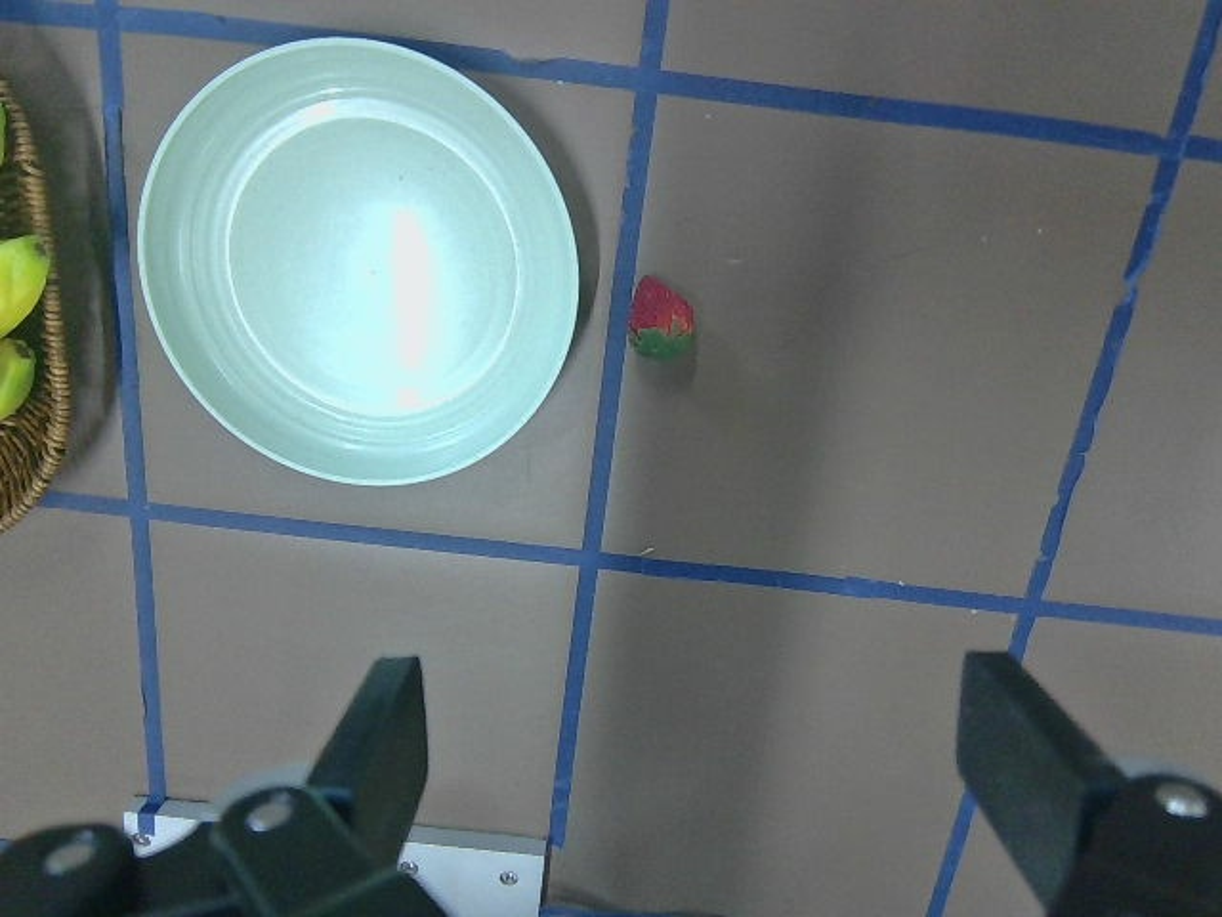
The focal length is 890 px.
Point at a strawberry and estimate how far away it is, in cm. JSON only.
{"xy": [659, 319], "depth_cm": 40.0}
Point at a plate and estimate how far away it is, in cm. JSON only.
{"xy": [358, 249], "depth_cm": 41.4}
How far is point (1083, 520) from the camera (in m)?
0.461
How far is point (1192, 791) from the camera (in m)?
0.099
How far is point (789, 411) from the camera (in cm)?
44.3
